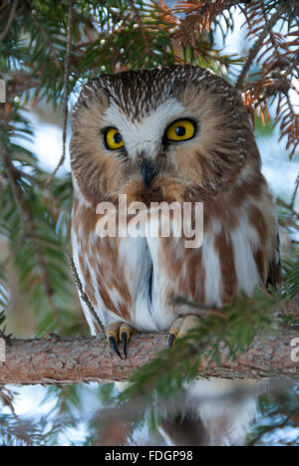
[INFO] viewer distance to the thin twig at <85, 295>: 284 mm
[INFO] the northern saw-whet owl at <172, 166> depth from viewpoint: 328 mm
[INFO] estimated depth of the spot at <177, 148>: 327 mm
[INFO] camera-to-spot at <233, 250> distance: 337 mm
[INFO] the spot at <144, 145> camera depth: 325 mm
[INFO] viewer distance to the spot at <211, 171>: 334 mm
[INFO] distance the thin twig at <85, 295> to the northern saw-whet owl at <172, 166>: 75 mm
